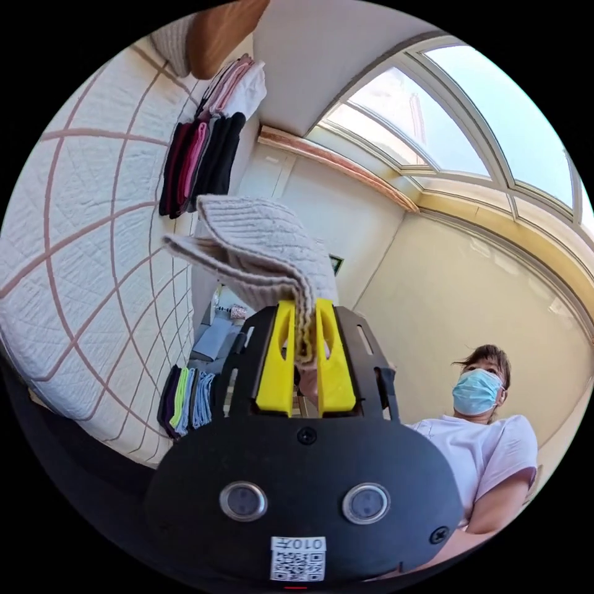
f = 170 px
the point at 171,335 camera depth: 77.0 cm.
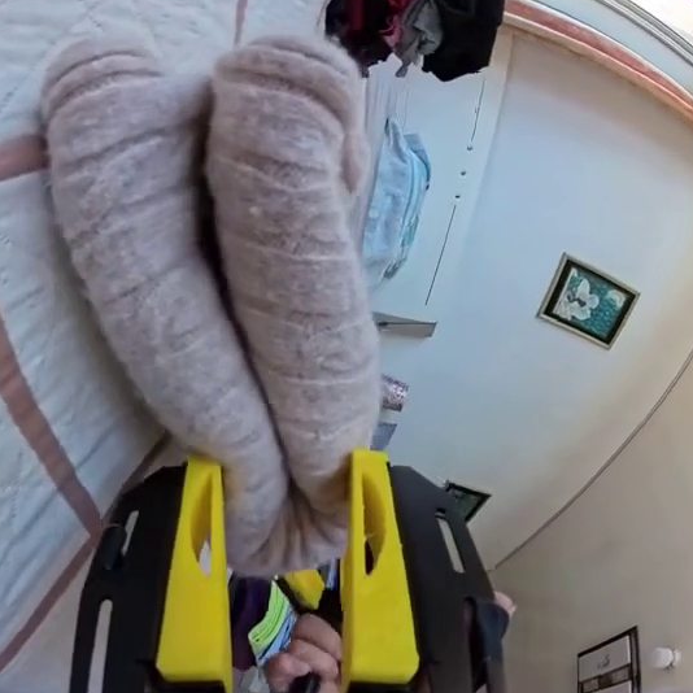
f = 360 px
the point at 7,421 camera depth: 8.8 cm.
